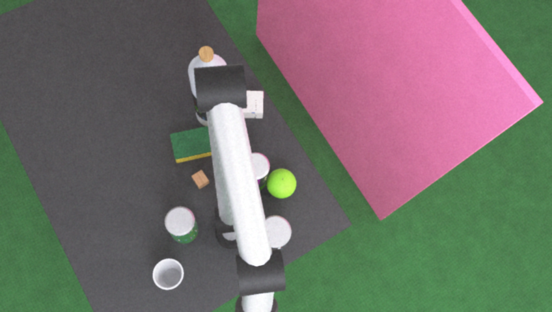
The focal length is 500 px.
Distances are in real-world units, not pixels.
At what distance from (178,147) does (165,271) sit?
0.999 ft

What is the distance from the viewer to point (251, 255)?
68.7 cm

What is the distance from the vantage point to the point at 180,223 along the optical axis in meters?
1.12

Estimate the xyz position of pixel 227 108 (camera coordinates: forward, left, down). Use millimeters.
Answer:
(651, 63, -61)

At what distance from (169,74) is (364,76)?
604 millimetres

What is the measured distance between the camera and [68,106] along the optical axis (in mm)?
1319

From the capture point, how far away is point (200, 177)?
126.1 cm

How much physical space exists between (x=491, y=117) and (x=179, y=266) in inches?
30.91

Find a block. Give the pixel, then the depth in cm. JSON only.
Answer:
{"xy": [200, 179], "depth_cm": 125.9}

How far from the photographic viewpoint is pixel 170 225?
1.12m

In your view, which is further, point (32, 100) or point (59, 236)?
point (32, 100)

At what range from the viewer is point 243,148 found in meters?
0.67

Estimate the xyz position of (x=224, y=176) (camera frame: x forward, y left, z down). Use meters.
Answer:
(0.676, 0.069, 0.028)

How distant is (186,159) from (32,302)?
3.441 feet

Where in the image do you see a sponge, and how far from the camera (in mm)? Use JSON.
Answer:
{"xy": [191, 144], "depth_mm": 1275}

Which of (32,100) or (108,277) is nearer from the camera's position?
(108,277)

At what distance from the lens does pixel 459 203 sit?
6.974ft

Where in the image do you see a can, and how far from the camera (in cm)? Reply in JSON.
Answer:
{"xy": [181, 225], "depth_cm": 112.0}

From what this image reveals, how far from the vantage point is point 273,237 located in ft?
3.73

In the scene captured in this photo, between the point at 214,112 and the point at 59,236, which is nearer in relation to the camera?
the point at 214,112
